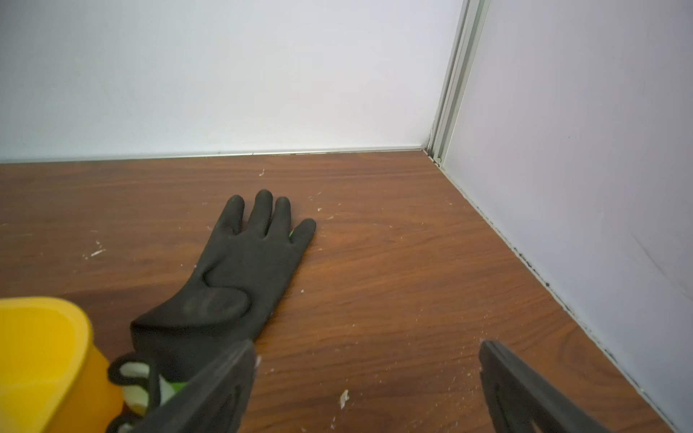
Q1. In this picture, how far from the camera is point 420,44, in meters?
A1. about 0.409 meters

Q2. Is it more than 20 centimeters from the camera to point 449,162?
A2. yes

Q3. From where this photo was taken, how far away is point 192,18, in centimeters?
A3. about 33.3 centimeters

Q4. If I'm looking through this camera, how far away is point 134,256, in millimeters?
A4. about 253 millimeters

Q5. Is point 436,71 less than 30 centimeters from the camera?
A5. no

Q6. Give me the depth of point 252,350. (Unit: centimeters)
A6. about 9.0 centimeters

